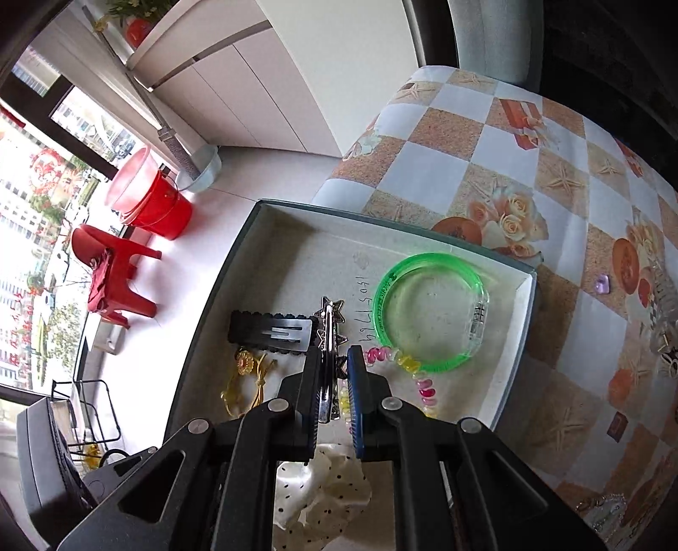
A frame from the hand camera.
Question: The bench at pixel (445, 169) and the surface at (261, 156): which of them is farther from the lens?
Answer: The surface at (261, 156) is further away.

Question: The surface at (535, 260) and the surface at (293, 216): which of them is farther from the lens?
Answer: The surface at (293, 216) is further away.

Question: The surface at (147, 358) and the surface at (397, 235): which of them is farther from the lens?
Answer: The surface at (147, 358) is further away.

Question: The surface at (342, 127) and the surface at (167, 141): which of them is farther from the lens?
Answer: The surface at (167, 141) is further away.

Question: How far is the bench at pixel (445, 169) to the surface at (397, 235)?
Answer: approx 9.2 centimeters

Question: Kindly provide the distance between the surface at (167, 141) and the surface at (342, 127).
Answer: It's about 106.1 centimeters.

